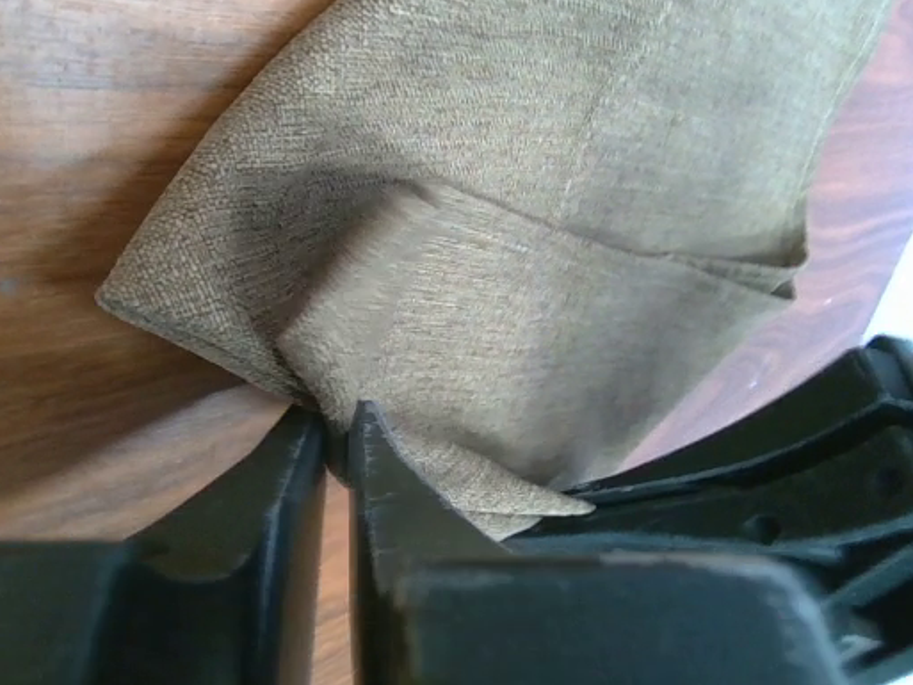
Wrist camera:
the thin olive-brown cloth napkin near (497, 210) approach depth from the jaw tips: 60mm
L/R of the thin olive-brown cloth napkin w.r.t. gripper: right
